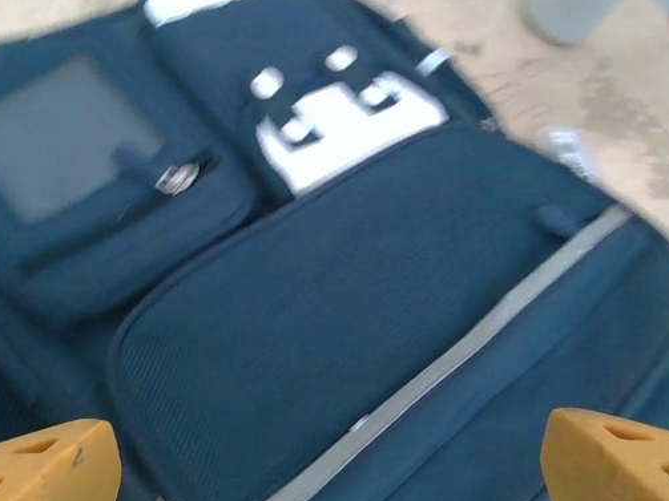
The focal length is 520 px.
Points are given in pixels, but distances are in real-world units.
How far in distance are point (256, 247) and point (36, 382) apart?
0.113 meters

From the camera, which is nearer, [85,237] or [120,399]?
[120,399]

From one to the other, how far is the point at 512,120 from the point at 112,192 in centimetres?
35.8

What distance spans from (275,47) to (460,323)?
0.657ft

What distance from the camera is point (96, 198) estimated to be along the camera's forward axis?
0.844 feet

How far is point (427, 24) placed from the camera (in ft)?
1.636

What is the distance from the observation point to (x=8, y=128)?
0.268 m

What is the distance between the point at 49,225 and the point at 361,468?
0.182 meters

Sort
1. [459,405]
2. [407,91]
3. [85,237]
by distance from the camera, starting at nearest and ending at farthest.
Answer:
1. [459,405]
2. [85,237]
3. [407,91]

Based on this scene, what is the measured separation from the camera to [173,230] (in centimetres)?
25.3

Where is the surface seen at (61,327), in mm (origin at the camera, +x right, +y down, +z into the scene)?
(-123, 35, 232)

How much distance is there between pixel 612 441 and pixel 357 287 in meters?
0.165

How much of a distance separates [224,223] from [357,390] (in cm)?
10.6

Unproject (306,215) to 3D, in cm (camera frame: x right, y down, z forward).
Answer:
(-1.4, -1.7, 25.4)

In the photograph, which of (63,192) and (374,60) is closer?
(63,192)

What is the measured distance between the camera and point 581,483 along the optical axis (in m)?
0.083

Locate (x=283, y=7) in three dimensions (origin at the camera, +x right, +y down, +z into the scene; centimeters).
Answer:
(-3.3, -15.7, 33.4)

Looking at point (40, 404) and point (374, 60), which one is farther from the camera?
point (374, 60)

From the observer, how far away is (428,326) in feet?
0.755

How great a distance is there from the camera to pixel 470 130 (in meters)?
0.287

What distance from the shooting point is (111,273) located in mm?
239

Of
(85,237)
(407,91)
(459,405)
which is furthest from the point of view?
(407,91)

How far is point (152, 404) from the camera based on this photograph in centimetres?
19.8
